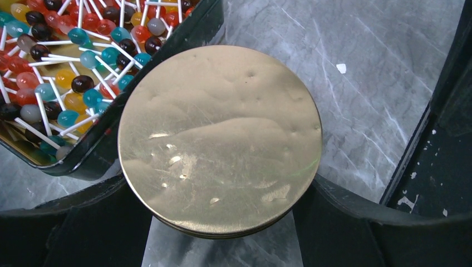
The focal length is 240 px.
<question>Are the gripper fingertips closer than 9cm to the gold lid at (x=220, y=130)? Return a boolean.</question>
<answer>true</answer>
